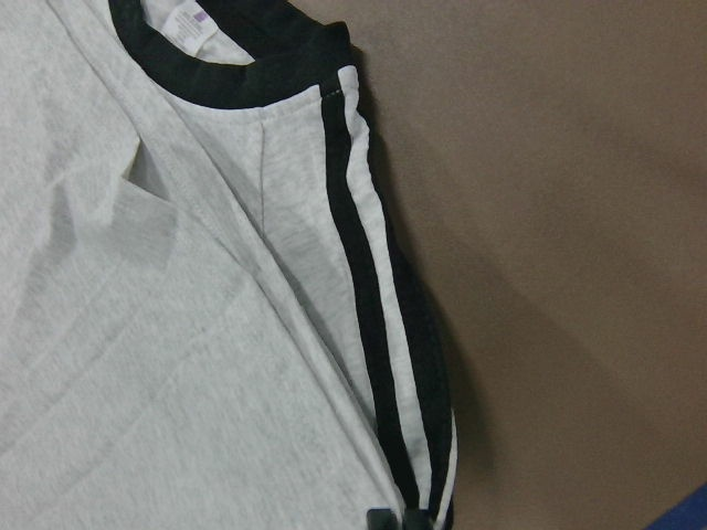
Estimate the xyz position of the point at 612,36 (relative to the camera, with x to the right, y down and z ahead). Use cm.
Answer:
(9.0, -7.9, 17.8)

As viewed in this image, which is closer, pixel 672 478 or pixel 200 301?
pixel 672 478

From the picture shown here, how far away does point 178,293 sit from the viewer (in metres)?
0.240

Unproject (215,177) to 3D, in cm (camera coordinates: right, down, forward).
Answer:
(-6.4, -4.0, 23.5)

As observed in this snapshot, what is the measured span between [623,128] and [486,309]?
0.258ft

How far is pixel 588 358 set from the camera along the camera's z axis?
17.7 centimetres

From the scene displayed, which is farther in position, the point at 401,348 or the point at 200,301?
the point at 200,301

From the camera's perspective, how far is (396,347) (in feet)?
0.634

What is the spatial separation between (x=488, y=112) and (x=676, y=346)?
0.341 feet

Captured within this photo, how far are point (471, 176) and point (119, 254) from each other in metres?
0.173

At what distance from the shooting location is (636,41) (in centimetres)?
17.5

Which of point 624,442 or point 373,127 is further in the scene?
point 373,127

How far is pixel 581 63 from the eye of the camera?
182 millimetres

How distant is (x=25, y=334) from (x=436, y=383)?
0.750ft

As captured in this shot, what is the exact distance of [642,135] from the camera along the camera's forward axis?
17.4 cm

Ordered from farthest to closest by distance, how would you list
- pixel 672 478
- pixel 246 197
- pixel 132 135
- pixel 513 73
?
pixel 132 135 → pixel 246 197 → pixel 513 73 → pixel 672 478

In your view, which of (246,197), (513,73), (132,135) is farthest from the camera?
(132,135)

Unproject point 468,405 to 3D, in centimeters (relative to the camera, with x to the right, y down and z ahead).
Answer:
(4.3, 5.3, 19.1)

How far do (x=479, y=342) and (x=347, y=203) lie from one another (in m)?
0.076

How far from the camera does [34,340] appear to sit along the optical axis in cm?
27.4

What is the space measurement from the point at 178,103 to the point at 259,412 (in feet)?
0.493

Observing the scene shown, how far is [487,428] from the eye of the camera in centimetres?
18.8

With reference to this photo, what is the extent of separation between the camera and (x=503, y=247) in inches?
7.44
